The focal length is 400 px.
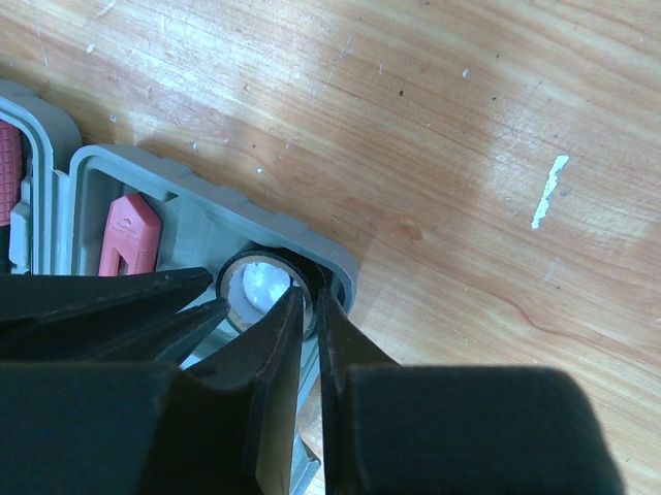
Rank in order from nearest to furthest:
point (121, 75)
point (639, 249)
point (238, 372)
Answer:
1. point (238, 372)
2. point (639, 249)
3. point (121, 75)

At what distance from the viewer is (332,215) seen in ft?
0.519

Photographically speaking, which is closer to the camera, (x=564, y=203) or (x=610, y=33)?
(x=610, y=33)

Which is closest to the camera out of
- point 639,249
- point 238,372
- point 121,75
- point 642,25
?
point 238,372

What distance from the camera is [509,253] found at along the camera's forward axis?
5.67 inches

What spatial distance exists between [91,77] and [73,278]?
0.320ft

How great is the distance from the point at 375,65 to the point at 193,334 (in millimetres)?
108

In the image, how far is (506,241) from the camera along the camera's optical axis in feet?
0.469

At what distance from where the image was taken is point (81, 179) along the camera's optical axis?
0.520 feet

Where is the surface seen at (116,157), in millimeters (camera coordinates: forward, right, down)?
(148, -78, -33)

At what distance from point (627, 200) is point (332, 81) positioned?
0.104 metres

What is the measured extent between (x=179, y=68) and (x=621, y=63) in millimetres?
147

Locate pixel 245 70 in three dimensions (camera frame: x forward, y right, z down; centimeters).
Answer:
(14.6, -3.0, -6.4)

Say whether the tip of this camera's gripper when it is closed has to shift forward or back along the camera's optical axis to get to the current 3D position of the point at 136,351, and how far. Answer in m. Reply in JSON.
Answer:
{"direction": "back", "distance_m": 0.038}

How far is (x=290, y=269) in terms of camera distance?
0.480 feet

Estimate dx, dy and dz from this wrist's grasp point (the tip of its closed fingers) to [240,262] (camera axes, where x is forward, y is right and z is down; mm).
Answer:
(3, -26, -13)

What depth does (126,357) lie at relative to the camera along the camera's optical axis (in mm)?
107

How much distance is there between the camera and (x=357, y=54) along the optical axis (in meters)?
0.133

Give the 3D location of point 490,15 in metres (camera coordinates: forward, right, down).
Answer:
(0.118, 0.048, -0.068)

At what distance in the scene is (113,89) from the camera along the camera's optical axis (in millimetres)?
164

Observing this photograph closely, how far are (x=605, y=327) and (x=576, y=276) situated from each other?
0.023 metres

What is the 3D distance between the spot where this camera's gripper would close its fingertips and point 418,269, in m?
0.044

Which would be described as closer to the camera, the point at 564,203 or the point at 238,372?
the point at 238,372

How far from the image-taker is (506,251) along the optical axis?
0.144 meters

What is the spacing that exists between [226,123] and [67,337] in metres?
0.092

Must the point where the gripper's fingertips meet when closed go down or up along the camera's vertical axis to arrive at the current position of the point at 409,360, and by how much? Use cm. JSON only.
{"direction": "down", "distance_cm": 3.1}

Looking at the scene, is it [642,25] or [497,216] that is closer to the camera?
[642,25]
